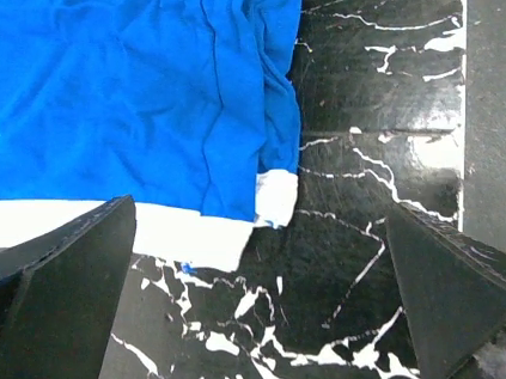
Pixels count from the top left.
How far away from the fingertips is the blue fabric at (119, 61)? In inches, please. 3.8 in.
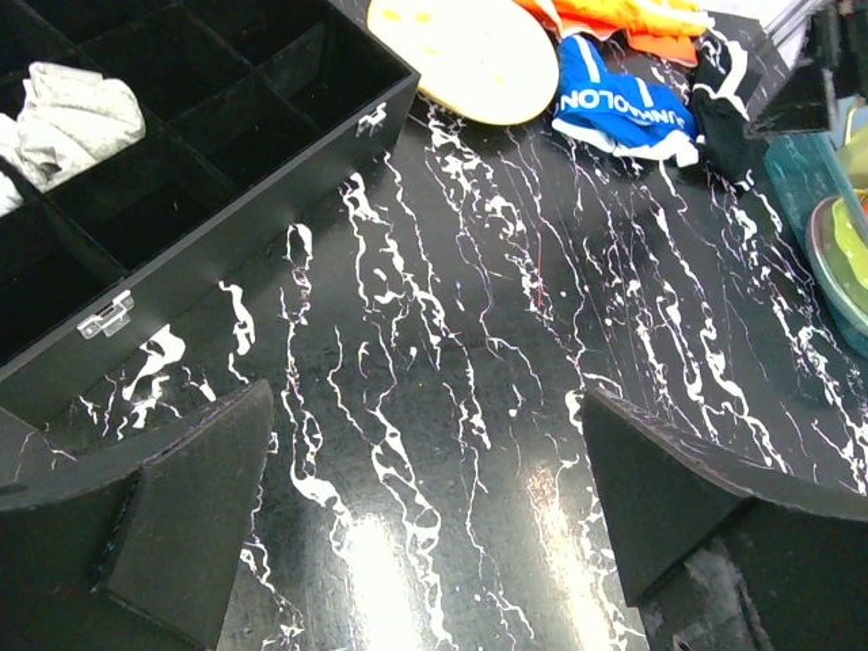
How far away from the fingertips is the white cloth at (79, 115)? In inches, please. 12.5 in.
